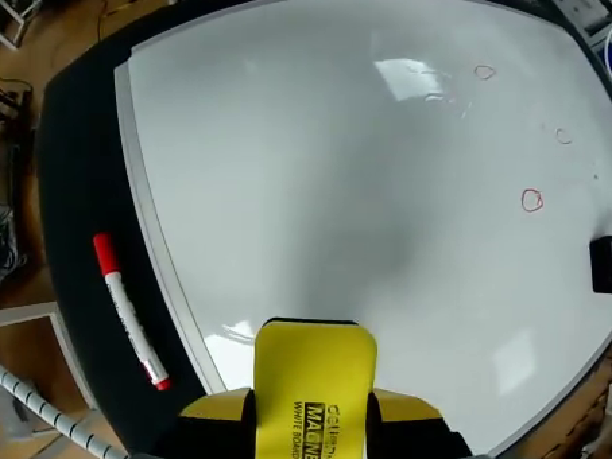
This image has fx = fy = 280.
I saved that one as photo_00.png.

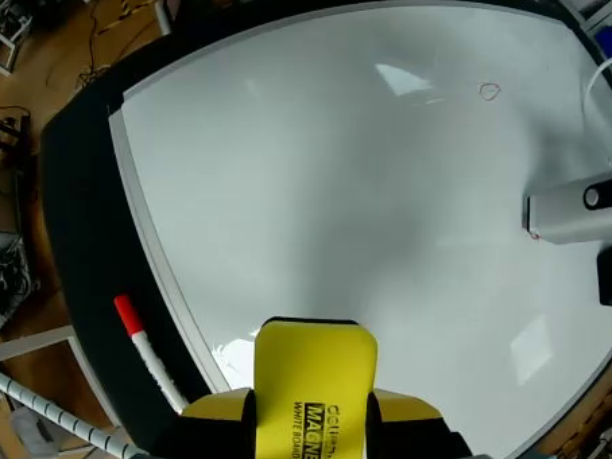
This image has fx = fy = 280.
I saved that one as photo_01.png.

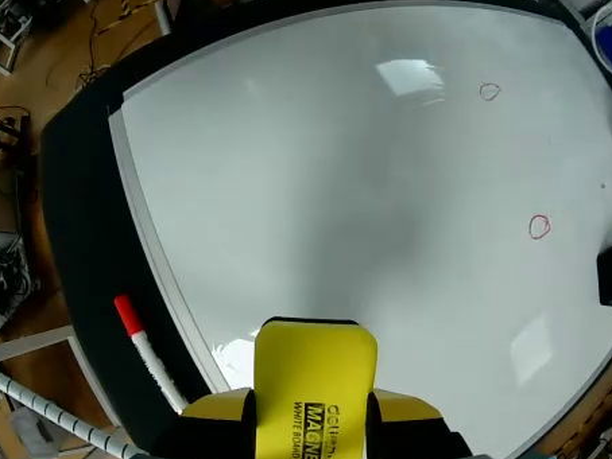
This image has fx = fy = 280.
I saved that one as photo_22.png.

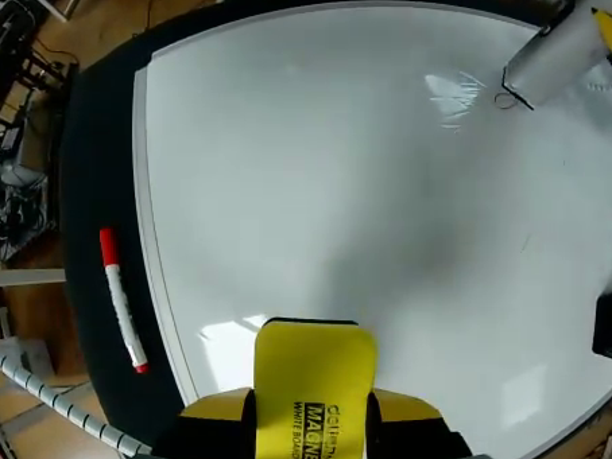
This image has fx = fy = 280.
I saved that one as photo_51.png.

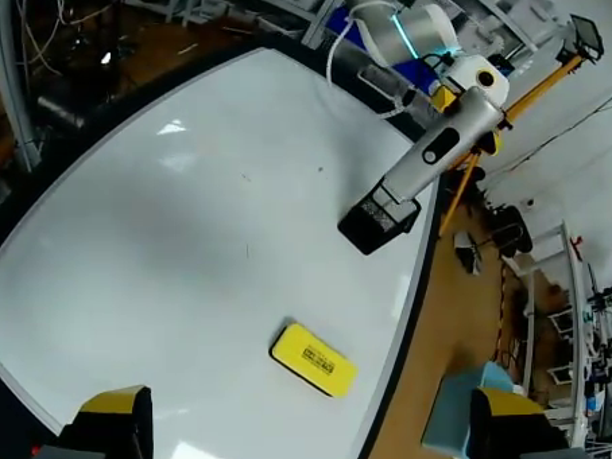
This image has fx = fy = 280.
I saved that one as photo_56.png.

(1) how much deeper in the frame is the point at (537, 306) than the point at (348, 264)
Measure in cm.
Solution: The point at (537, 306) sits deeper in the scene than the point at (348, 264), by 179.9 centimeters.
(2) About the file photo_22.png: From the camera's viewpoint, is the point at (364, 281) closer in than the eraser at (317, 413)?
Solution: no
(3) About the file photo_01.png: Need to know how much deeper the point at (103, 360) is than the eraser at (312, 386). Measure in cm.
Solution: Relative to the eraser at (312, 386), the point at (103, 360) is further back by 11.7 centimeters.
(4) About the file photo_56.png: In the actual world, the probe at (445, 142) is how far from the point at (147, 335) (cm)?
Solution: Measured point to point, the probe at (445, 142) and the point at (147, 335) are 40.4 centimeters apart.
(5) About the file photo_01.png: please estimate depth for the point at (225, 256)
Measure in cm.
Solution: The point at (225, 256) lies at roughly 22.1 centimeters from the camera.
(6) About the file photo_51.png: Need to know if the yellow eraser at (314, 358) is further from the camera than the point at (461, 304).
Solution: no
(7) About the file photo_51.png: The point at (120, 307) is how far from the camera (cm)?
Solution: Relative to the camera, the point at (120, 307) sits at a depth of 21.8 centimeters.
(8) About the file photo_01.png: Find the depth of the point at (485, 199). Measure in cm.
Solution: The range from the camera to the point at (485, 199) is 23.0 centimeters.
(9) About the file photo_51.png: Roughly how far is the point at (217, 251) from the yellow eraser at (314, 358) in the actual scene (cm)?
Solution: The direct distance between the point at (217, 251) and the yellow eraser at (314, 358) works out to 15.2 centimeters.
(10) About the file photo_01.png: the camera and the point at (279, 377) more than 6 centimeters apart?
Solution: yes
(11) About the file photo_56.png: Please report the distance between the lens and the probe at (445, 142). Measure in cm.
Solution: The distance from the camera to the probe at (445, 142) is 28.1 centimeters.
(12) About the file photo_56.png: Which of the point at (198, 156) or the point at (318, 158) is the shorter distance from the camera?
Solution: Looking at the point at (198, 156) and the point at (318, 158), the camera sits closer to the point at (198, 156).
